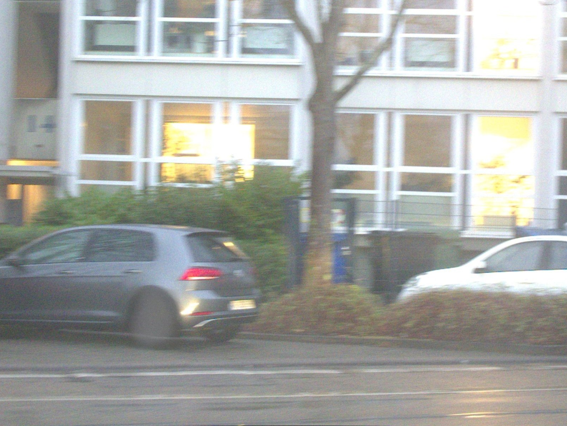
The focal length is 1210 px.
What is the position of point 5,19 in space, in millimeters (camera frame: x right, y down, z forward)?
(-6195, -4271, 27002)

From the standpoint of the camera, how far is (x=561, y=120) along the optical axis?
92.8ft

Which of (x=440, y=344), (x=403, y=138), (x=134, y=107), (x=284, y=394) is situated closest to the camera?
(x=284, y=394)

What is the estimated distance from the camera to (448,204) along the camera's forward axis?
28.6 metres

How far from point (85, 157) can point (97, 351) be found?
575 inches

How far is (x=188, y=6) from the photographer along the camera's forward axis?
1338 inches

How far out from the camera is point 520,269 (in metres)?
17.4

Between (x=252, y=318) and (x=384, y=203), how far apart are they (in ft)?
47.5

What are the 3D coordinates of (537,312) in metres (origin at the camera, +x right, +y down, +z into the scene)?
(3.20, 1.25, 15.34)

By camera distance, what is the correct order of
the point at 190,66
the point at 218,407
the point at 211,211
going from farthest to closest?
the point at 190,66
the point at 211,211
the point at 218,407

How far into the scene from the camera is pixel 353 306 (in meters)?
16.4

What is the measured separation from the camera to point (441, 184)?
28.6m

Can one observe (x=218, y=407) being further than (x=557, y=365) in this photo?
No

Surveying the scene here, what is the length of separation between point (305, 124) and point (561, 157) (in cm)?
611

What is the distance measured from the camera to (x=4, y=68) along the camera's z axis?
27.2 m

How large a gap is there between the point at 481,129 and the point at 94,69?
904cm

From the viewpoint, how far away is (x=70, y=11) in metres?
30.1

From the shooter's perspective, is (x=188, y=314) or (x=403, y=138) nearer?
(x=188, y=314)

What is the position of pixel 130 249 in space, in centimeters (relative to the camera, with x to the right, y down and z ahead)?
(-182, 43, 1439)

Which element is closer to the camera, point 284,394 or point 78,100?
point 284,394

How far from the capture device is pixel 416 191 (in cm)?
2861

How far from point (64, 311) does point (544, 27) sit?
2038cm

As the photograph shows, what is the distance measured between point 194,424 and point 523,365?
648 cm
